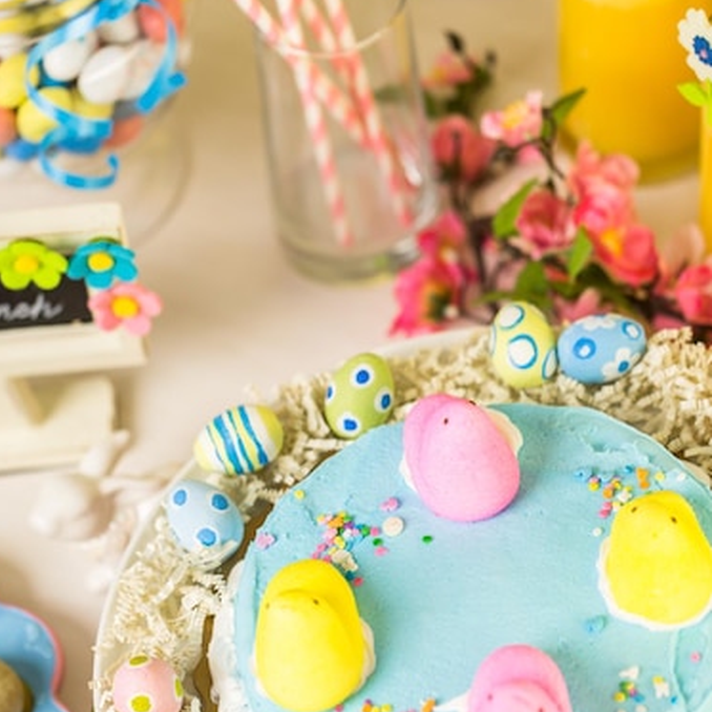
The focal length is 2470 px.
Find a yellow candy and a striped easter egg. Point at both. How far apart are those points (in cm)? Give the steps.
Yellow candy: at (310, 638), depth ≈ 86.6 cm
Striped easter egg: at (239, 439), depth ≈ 99.1 cm
Difference across the image ≈ 8.0 cm
Depth difference = 99.1 - 86.6 = 12.5 cm
Distance = √(difference across the image² + depth difference²) = √(8.0² + 12.5²) = 14.8 cm
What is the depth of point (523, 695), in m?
0.836
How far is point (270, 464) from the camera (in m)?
1.015
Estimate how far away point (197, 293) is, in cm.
120.8
